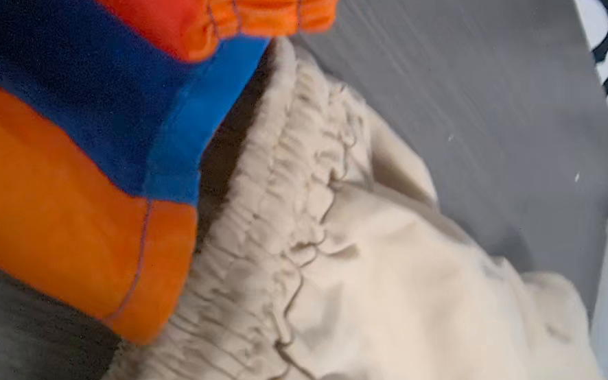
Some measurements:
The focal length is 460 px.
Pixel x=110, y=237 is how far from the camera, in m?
about 0.075 m
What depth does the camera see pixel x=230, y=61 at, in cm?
about 12.7 cm
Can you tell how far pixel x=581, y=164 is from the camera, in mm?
about 548 mm
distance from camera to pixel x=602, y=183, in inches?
about 24.0 in
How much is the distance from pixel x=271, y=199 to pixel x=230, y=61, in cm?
about 3.8 cm
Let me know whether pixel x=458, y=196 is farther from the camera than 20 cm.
yes
